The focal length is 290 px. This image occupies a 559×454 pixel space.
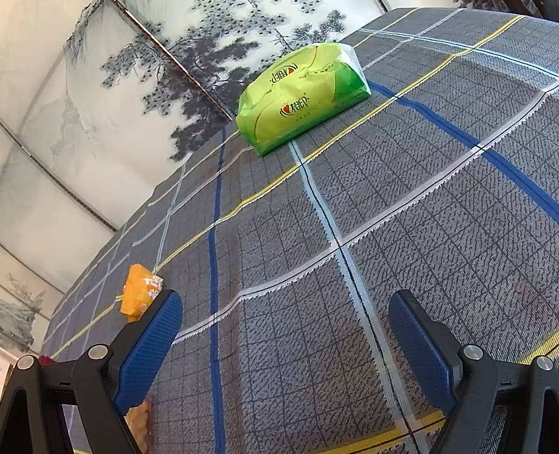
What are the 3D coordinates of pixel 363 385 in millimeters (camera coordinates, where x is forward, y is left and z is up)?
(105, -36, -68)

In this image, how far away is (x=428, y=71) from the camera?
0.209m

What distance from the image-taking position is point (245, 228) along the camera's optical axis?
236mm

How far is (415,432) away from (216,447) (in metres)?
0.109

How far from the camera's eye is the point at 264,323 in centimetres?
16.0

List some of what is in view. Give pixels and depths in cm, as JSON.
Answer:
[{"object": "orange snack", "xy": [139, 291], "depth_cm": 24.4}, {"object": "green tissue pack", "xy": [302, 98], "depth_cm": 25.0}]

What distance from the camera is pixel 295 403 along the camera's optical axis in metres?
0.118

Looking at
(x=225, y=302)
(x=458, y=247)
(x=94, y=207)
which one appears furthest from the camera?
(x=94, y=207)

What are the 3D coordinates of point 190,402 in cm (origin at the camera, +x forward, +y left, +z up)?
(15.8, 5.9, -11.7)

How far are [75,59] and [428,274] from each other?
773 millimetres

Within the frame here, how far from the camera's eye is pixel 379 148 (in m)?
0.193

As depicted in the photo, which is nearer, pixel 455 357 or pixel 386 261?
pixel 455 357

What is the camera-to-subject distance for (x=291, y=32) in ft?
1.784

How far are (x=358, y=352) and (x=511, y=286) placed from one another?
73mm

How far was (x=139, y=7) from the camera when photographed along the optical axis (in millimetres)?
427

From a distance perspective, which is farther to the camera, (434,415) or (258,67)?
(258,67)

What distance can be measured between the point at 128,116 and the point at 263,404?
681 mm

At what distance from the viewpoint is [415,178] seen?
156 mm
